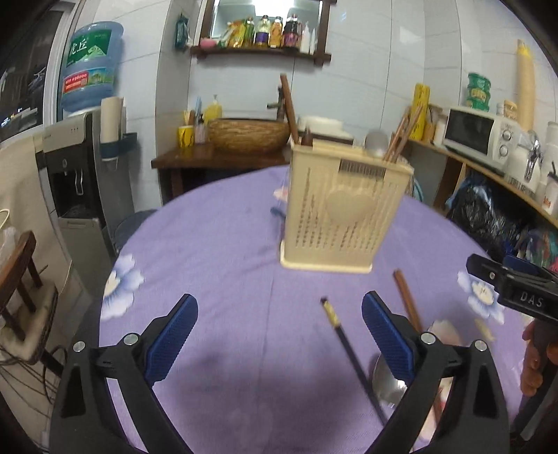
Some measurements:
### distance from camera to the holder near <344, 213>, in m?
Approximately 0.229 m

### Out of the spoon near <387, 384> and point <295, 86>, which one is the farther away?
Point <295, 86>

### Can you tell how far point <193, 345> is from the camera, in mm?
Approximately 168 mm

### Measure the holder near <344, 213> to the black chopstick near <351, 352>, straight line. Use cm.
Approximately 14.8 cm

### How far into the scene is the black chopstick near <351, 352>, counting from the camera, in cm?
Approximately 17.8 cm

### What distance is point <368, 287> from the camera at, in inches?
Approximately 10.1 in

